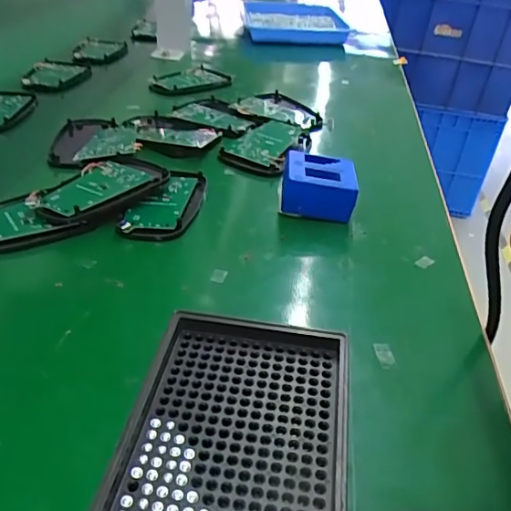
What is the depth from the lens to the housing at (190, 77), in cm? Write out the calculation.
Opposite edges: (149, 89), (225, 73)
Physical size parallel to the image plane ≈ 9.1 cm
Size in pixels = √((225 - 149)² + (89 - 73)²) = 78 px
Focal length ≈ 530 px
Distance = focal length · physical size / size in pixels = 530 · 9.1 / 78 = 61.8 cm
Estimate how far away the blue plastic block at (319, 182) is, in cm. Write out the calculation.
Opposite edges: (281, 181), (358, 194)
Physical size parallel to the image plane ≈ 5.9 cm
Size in pixels = √((358 - 281)² + (194 - 181)²) = 78 px
Distance = focal length · physical size / size in pixels = 530 · 5.9 / 78 = 40.1 cm
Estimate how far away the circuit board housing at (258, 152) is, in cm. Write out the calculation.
Opposite edges: (221, 147), (310, 147)
Physical size parallel to the image plane ≈ 8.2 cm
Size in pixels = 310 - 221 = 89 px
Distance = focal length · physical size / size in pixels = 530 · 8.2 / 89 = 48.8 cm
